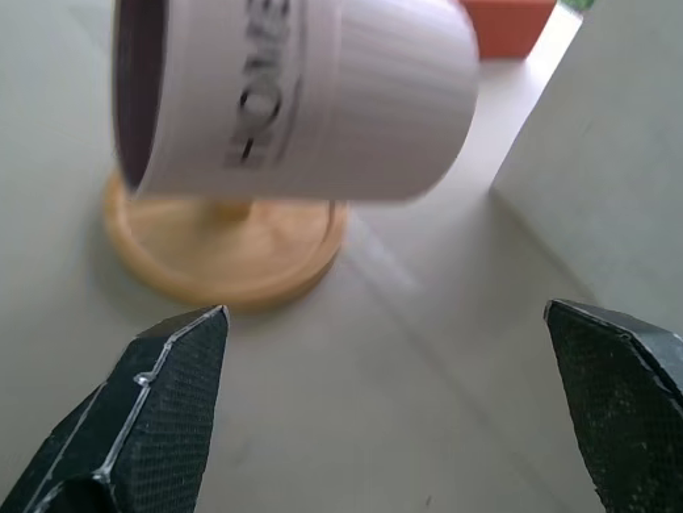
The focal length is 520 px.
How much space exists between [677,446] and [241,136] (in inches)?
4.42

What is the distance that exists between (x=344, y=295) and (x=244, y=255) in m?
0.053

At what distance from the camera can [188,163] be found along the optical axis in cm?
13.5

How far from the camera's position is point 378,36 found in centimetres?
14.5

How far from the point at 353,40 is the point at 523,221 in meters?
0.206

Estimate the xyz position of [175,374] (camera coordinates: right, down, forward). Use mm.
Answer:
(-24, 17, 74)

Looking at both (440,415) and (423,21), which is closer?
(423,21)

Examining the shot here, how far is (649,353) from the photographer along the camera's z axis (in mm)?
70

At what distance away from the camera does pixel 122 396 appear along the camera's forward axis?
2.55 inches

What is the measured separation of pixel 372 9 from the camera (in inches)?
5.67

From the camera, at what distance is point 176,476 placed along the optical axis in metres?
0.071

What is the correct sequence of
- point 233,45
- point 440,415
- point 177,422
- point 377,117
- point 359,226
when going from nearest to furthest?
point 177,422 → point 233,45 → point 377,117 → point 440,415 → point 359,226

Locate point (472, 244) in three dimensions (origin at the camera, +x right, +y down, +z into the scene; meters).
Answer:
(0.074, -0.007, 0.295)

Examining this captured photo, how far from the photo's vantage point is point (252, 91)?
128mm

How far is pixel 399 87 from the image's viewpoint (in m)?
0.153

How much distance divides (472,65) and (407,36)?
30 millimetres

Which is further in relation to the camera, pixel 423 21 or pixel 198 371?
pixel 423 21

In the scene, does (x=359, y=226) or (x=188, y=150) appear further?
(x=359, y=226)

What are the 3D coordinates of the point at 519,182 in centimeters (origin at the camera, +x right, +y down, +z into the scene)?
(10.4, -4.3, 30.5)

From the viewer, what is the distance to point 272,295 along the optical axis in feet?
0.799

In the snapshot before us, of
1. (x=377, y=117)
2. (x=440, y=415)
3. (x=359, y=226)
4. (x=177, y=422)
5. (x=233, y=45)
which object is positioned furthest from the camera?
(x=359, y=226)

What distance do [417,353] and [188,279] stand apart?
11.3 centimetres
